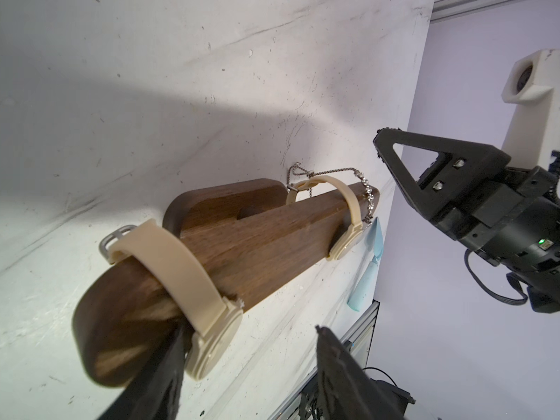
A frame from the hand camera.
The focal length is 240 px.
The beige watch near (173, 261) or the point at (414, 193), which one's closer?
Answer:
beige watch near (173, 261)
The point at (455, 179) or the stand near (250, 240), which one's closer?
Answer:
stand near (250, 240)
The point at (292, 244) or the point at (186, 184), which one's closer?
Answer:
point at (292, 244)
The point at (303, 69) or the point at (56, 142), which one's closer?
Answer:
point at (56, 142)
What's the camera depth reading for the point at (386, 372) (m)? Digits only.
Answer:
0.761
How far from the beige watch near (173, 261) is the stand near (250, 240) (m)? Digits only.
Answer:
0.041
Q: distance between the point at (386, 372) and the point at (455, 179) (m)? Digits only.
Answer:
0.757
